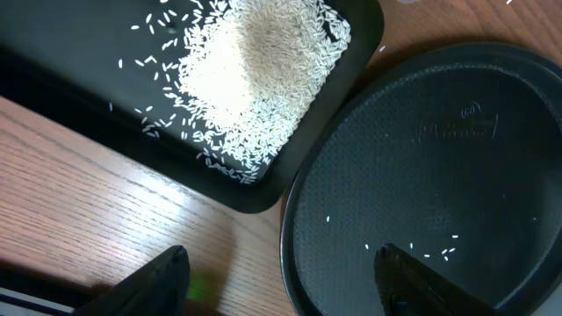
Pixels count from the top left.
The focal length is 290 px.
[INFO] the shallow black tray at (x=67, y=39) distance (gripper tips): 22.7 centimetres
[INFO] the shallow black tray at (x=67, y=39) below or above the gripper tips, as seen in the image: above
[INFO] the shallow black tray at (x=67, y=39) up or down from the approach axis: up
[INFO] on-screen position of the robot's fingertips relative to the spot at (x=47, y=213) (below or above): below
